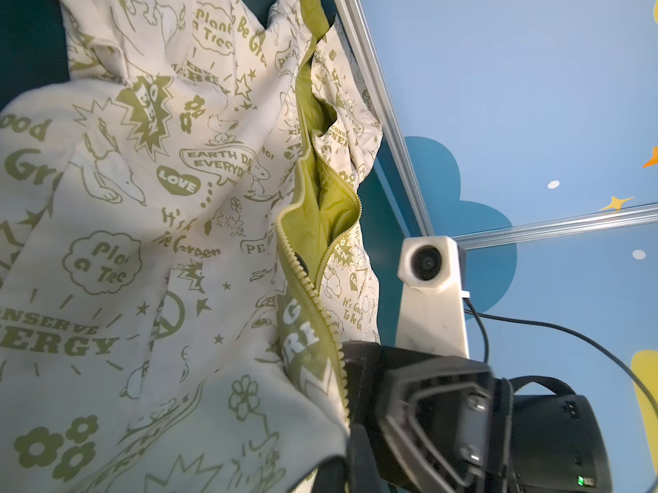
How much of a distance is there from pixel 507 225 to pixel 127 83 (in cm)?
93.6

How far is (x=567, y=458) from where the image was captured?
6.10 inches

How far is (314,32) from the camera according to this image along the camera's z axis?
46.3 cm

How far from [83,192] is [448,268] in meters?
0.208

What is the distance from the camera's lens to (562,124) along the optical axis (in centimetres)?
58.7

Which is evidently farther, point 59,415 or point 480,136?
point 480,136

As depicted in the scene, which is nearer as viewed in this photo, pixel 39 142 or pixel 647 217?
pixel 39 142

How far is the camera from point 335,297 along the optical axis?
1.392 feet

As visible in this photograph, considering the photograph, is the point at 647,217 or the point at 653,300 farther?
the point at 647,217

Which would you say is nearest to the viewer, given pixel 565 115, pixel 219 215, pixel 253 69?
pixel 219 215

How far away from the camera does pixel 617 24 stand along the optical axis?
455 millimetres

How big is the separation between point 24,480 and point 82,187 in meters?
0.137

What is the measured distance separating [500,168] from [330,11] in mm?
494

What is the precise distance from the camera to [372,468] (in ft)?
0.222

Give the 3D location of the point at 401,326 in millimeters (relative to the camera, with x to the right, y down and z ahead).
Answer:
(48, 50, 181)

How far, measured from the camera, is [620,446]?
542mm

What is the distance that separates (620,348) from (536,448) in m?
0.720

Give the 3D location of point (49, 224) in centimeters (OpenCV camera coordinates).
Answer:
(-14.2, -1.0, 15.6)

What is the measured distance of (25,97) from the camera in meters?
0.160

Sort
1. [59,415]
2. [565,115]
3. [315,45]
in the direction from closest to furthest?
[59,415] → [315,45] → [565,115]

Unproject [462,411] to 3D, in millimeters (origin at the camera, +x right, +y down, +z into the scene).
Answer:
(68, 78, 135)

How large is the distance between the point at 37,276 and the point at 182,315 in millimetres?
78

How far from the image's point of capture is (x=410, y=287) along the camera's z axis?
0.588 ft
